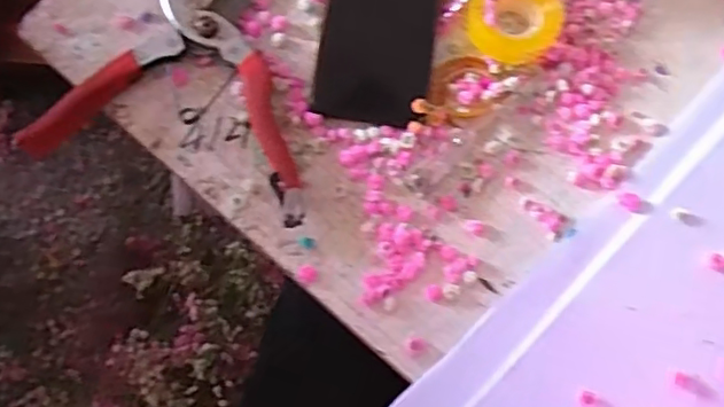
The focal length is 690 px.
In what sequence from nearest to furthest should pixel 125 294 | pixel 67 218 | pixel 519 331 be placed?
pixel 519 331 < pixel 125 294 < pixel 67 218

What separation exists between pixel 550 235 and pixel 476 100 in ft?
0.324

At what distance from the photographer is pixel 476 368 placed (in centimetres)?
40.7

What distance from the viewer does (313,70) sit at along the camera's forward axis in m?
0.454

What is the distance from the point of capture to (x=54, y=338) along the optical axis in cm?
99.1

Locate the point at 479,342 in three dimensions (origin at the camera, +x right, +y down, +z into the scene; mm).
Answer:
(69, 82, 412)

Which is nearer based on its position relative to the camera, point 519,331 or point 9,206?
point 519,331

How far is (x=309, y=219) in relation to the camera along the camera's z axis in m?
0.429

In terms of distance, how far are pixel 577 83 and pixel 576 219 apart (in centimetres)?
9.2

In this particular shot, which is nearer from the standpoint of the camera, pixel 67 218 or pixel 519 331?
pixel 519 331

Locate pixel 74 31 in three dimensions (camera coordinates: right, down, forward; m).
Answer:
(-0.193, -0.115, 0.458)

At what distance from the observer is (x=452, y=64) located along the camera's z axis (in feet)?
1.521

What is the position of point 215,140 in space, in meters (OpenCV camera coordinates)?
(-0.094, -0.040, 0.441)

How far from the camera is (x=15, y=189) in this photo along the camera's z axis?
3.490 ft

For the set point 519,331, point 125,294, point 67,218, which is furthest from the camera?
point 67,218

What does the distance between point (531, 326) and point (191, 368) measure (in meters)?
0.551

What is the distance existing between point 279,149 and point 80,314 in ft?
2.289

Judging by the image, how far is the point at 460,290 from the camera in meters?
0.422

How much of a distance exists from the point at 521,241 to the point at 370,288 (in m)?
0.100

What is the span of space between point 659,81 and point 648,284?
14.2 centimetres

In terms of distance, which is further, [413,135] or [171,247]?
[171,247]

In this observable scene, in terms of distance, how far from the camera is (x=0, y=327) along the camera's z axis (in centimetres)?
102.0

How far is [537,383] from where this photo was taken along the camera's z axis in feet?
1.327
